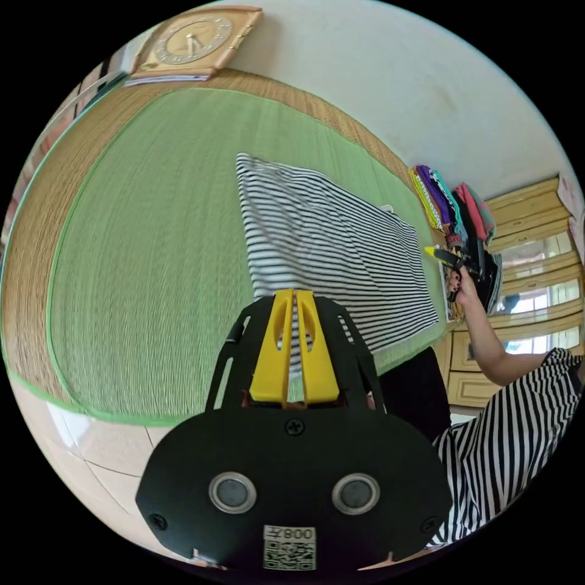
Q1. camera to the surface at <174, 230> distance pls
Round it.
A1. 6 inches

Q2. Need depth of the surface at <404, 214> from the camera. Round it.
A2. 19 inches

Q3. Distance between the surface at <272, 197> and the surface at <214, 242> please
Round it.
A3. 4 inches

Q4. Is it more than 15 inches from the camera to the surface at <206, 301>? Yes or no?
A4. No

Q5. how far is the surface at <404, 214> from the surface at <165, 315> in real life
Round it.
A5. 27 inches

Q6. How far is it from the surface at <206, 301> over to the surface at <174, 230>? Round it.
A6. 4 inches

